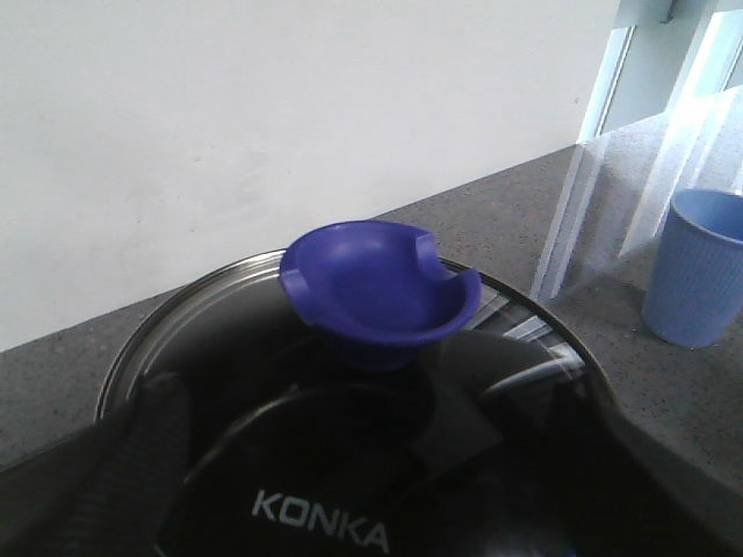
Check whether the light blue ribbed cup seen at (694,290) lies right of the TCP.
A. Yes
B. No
A
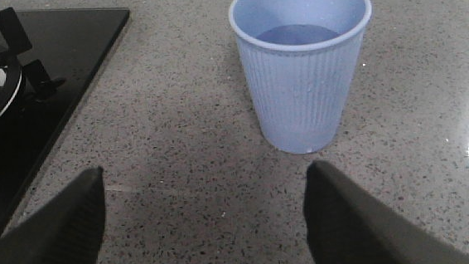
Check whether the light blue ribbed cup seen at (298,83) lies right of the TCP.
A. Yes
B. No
A
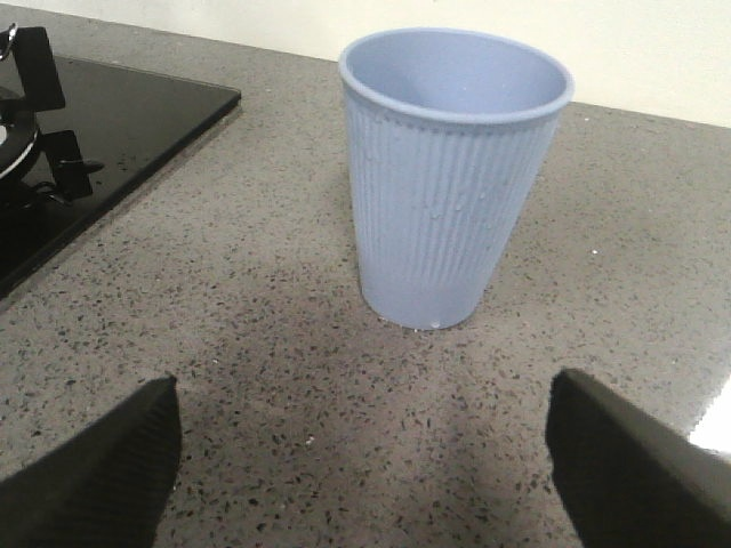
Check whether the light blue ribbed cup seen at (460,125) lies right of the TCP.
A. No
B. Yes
B
